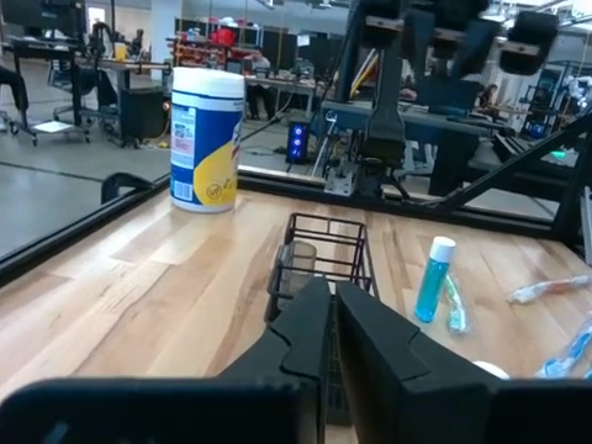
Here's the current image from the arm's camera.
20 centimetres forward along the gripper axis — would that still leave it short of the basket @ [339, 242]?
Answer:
Yes.
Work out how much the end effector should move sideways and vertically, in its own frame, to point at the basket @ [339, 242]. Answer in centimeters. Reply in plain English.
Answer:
The sideways and vertical offset from the gripper's axis to the basket @ [339, 242] is 4.9 centimetres to the right and 15.3 centimetres down.
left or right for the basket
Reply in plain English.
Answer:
With respect to the fingers, the basket is located on the right.
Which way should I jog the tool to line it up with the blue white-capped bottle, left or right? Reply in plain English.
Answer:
In the photo, the blue white-capped bottle is found to the right of the gripper.
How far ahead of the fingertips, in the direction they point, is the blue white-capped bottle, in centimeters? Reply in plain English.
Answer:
Along the gripper's pointing direction, the blue white-capped bottle lies ahead of the fingertips by 28.0 centimetres.
